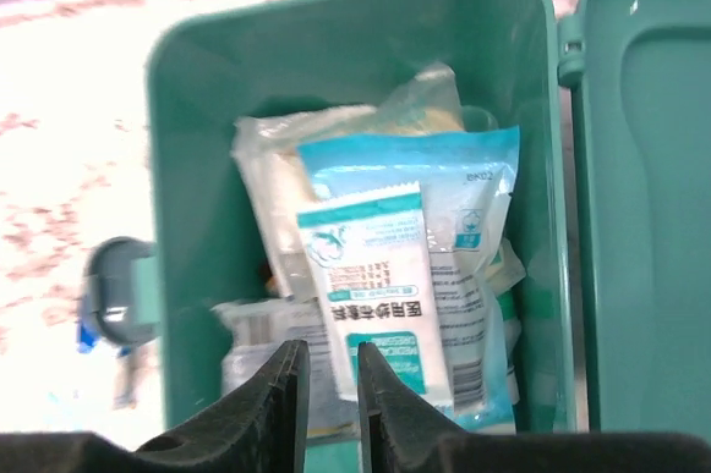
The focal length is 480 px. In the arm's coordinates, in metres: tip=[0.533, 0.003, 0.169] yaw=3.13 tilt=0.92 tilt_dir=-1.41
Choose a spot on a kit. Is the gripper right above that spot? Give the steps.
Kit: at (187, 177)
Spot straight below the gripper: (397, 328)
Gap right in the image ≈ -0.082 m
Gap up in the image ≈ 0.074 m
Image right, in the arm's axes = (cos(yaw), sin(yaw)) = (cos(3.13), sin(3.13)) = (-1.000, 0.012)
Image up, in the arm's axes = (-sin(yaw), cos(yaw)) = (-0.012, -1.000)
Move = gap right * image right + gap up * image up = -0.082 * (-1.000, 0.012) + 0.074 * (-0.012, -1.000) = (0.081, -0.075) m
New position = tip + move = (0.533, 0.003) + (0.081, -0.075) = (0.614, -0.072) m
Length of the move = sqrt(0.081^2 + (-0.075)^2) = 0.110 m
Lined up (within 0.02 m)? 0.110 >= 0.02, so no
